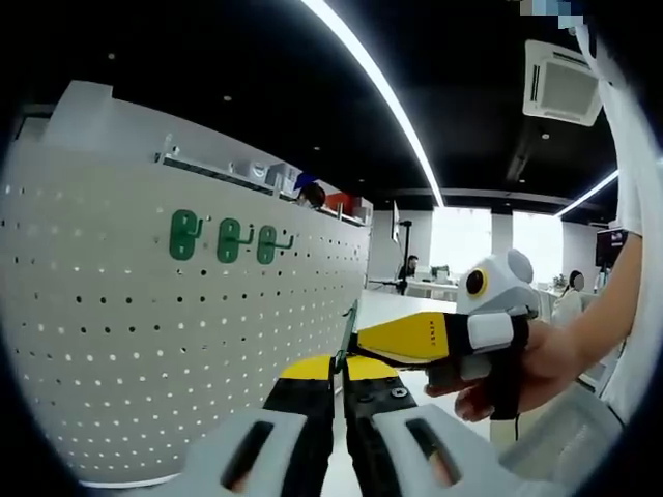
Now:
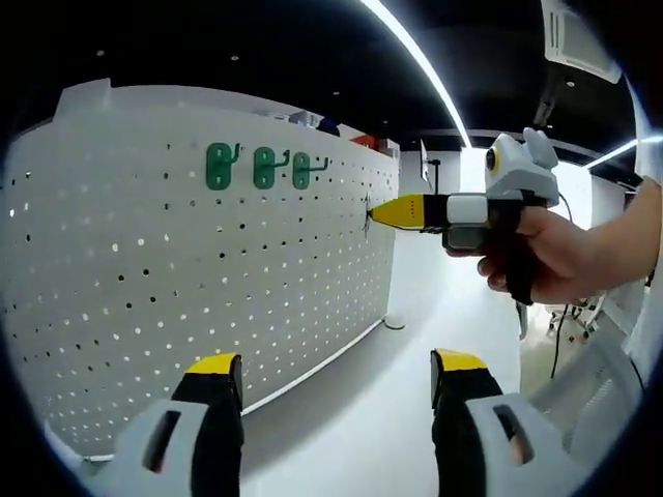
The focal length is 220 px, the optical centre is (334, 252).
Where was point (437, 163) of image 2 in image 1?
[409, 224]
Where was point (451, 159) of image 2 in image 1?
[422, 220]
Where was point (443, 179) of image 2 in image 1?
[414, 241]
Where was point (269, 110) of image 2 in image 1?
[250, 159]
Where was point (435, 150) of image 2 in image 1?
[408, 209]
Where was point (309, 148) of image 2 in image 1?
[276, 221]
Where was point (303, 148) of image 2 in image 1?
[270, 221]
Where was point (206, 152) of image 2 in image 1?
[172, 219]
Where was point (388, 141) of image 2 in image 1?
[363, 199]
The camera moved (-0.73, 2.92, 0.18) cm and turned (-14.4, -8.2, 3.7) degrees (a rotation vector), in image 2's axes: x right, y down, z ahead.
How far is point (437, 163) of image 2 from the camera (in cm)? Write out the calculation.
Same point in image 1: (409, 224)
Lens distortion: too large to triangulate
Depth by eye: about 191.1 cm
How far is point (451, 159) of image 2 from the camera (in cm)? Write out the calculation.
Same point in image 1: (422, 220)
Lens distortion: too large to triangulate
Depth by eye: about 457.0 cm
